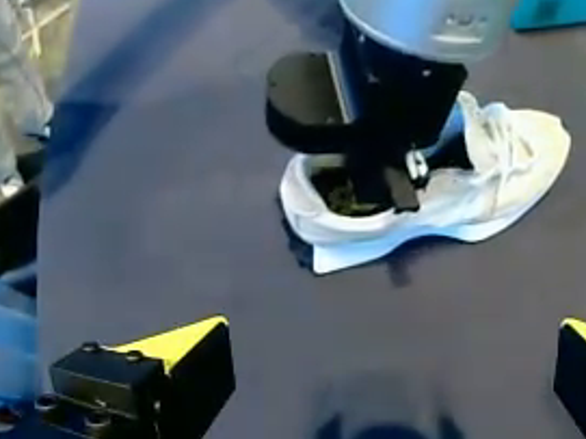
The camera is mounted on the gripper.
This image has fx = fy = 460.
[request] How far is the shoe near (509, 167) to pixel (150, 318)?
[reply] 14.7 inches
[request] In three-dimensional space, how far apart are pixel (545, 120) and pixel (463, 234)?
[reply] 5.5 inches
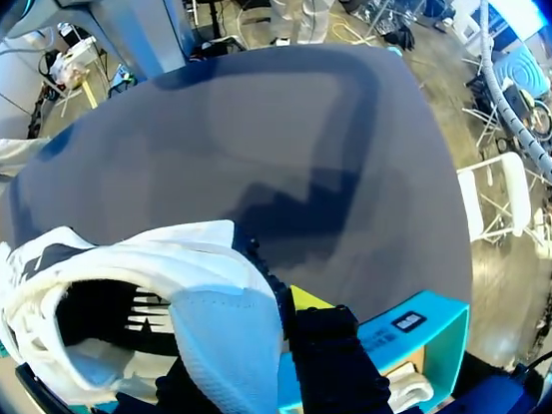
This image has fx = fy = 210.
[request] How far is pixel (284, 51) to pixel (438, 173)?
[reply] 18.7 inches
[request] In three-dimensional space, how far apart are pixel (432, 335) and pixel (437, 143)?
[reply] 18.0 inches
